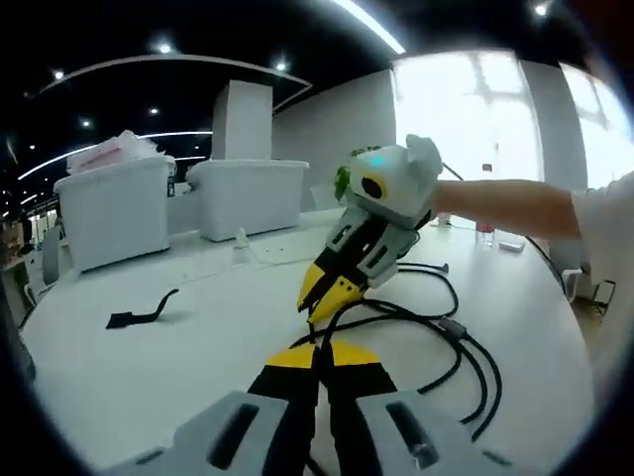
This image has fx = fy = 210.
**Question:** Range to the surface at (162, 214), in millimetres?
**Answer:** 464 millimetres.

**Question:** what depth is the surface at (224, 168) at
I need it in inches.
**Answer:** 20.4 inches.

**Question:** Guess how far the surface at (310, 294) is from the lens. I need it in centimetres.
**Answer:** 20.1 centimetres.

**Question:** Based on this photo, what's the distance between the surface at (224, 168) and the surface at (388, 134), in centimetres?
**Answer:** 233.6 centimetres.

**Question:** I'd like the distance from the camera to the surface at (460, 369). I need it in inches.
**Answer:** 5.0 inches.

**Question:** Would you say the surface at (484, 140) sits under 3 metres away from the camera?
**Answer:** Yes.

